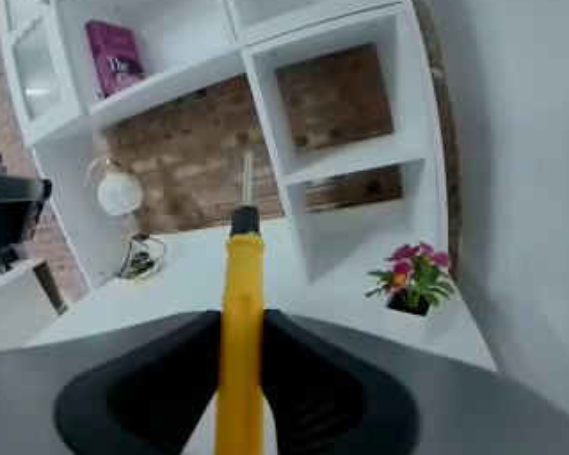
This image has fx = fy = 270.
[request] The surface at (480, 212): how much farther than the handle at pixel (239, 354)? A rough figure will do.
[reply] approx. 52 cm
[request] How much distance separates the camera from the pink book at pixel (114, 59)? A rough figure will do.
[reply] approx. 54 cm
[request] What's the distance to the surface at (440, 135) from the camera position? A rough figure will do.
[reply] approx. 42 cm
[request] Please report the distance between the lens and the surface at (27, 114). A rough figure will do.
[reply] approx. 51 cm
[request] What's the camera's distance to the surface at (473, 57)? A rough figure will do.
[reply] approx. 45 cm
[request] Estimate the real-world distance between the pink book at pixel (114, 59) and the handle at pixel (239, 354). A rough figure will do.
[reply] approx. 79 cm
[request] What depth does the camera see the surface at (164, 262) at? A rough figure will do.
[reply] approx. 89 cm
